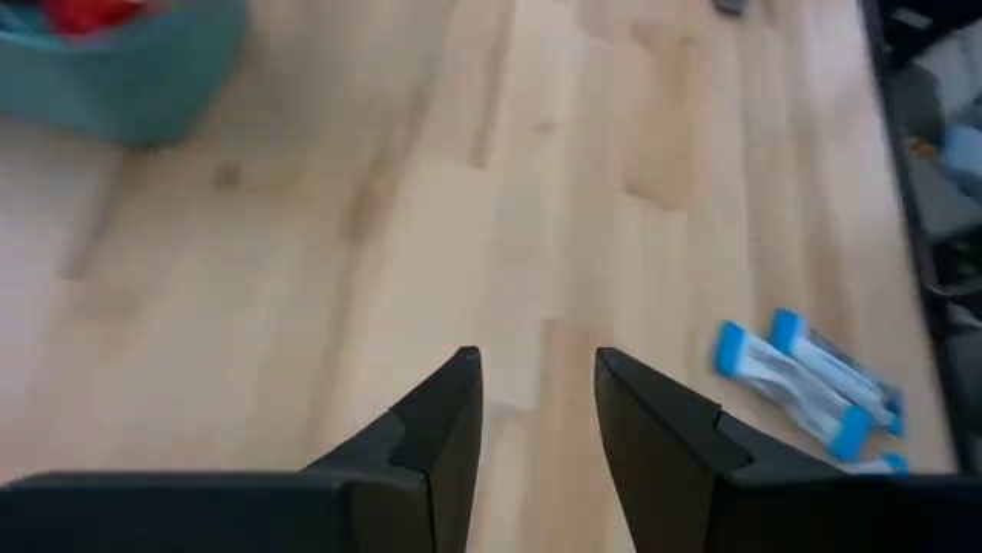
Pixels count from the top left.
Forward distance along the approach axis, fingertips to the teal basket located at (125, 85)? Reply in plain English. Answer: 0.109 meters or so.
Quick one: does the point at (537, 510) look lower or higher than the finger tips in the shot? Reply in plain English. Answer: In the shot, the point at (537, 510) appears lower than the finger tips.
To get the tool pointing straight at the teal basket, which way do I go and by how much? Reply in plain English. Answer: You'd go 0.155 meters to the left and 0.062 meters up.
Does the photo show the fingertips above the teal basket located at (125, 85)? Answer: No.
